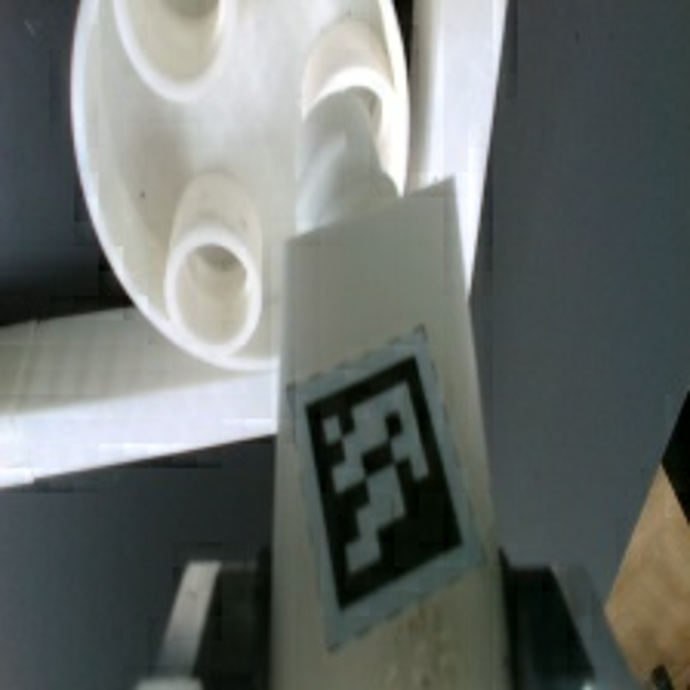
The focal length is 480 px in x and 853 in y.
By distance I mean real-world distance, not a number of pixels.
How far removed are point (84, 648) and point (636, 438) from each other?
1.094ft

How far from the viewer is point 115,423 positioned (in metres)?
0.188

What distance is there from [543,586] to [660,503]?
189.2cm

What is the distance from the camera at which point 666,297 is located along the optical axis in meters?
0.248

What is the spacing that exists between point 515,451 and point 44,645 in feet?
0.911

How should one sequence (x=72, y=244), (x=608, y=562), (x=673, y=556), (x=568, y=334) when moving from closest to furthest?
(x=72, y=244) < (x=568, y=334) < (x=608, y=562) < (x=673, y=556)

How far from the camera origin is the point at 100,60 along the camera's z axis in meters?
0.147

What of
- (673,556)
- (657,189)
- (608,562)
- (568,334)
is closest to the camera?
(657,189)

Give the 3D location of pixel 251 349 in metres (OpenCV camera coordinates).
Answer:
(-0.037, 0.002, 0.184)

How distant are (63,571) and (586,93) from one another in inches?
11.15

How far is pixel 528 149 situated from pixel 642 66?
0.154 feet

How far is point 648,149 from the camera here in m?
0.211

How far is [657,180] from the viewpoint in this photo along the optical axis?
21.8 cm

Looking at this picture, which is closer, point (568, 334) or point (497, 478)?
point (568, 334)

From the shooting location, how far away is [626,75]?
195mm

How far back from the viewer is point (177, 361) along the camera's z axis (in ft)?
0.627

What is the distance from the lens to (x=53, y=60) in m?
0.161

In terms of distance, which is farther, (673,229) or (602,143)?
(673,229)

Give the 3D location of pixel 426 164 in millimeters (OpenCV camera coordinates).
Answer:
(26, -33, 165)

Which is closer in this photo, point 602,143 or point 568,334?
point 602,143

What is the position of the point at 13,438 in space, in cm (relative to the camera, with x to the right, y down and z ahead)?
(-12.8, 2.1, 18.5)

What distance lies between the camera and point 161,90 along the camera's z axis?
13.8 centimetres

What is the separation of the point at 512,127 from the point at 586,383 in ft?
0.362
